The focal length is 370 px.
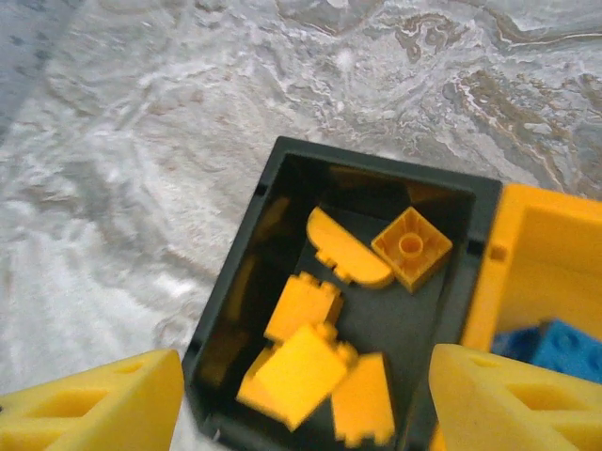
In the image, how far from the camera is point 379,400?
19.5 cm

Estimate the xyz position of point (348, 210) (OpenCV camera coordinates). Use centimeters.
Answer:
(3.3, -1.1, 26.5)

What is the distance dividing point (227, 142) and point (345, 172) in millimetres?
155

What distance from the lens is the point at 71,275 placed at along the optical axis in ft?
1.071

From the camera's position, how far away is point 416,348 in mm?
226

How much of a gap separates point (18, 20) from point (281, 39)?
34.7 cm

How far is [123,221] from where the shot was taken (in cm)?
32.8

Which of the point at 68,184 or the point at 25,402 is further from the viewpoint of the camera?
the point at 68,184

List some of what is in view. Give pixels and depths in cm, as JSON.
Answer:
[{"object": "black bin", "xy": [235, 282], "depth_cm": 19.6}]

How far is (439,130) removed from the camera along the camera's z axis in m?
0.268

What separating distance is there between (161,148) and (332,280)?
207 millimetres

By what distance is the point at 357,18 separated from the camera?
321 millimetres

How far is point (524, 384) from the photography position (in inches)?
2.76

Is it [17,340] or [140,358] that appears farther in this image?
[17,340]

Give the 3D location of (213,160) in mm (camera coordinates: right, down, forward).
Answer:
(-77, -57, 319)

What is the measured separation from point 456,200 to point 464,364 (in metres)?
0.120

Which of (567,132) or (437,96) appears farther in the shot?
(437,96)

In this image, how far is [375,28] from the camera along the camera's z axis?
12.29 inches
